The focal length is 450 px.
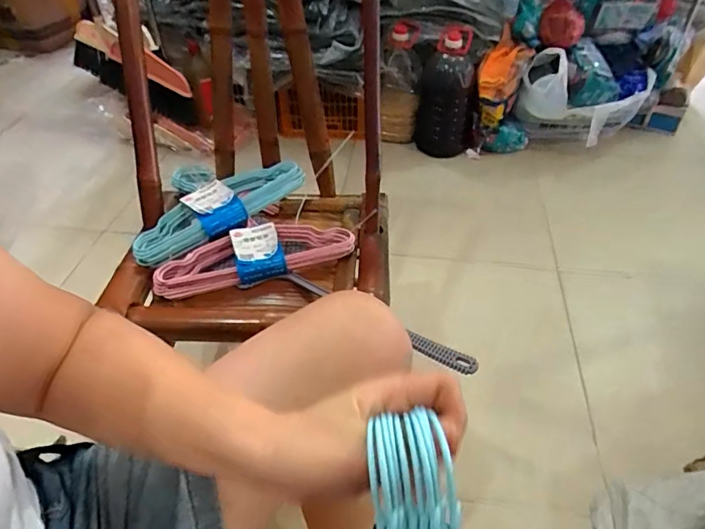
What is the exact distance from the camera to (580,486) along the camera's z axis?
0.707 metres

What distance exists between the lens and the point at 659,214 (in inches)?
52.40

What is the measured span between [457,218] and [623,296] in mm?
461

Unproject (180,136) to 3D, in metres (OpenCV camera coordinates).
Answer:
(-0.538, -0.396, 1.503)

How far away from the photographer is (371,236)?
716 mm

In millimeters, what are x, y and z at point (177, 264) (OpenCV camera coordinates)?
(-252, 3, 676)

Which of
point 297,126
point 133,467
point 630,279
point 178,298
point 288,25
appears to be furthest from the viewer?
point 297,126

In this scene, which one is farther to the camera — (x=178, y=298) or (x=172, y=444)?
(x=178, y=298)

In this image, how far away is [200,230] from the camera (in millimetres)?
697

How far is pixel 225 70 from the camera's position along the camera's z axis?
77.4cm

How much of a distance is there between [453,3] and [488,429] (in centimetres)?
127.6

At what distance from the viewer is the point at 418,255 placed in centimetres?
118.3

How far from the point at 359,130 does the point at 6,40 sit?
1776mm

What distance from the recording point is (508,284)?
1.115 m

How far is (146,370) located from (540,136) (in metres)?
1.572

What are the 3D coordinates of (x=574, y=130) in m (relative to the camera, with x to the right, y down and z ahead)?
(0.748, -0.444, 1.528)

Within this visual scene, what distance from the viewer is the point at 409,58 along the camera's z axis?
1.397 metres

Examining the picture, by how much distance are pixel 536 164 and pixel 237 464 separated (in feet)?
4.853

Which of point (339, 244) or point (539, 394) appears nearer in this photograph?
point (339, 244)

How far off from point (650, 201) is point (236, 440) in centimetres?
152.7

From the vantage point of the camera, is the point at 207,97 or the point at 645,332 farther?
the point at 207,97

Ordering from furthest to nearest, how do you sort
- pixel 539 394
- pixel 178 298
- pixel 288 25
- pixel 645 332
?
1. pixel 645 332
2. pixel 539 394
3. pixel 288 25
4. pixel 178 298

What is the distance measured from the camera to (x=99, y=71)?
60.59 inches
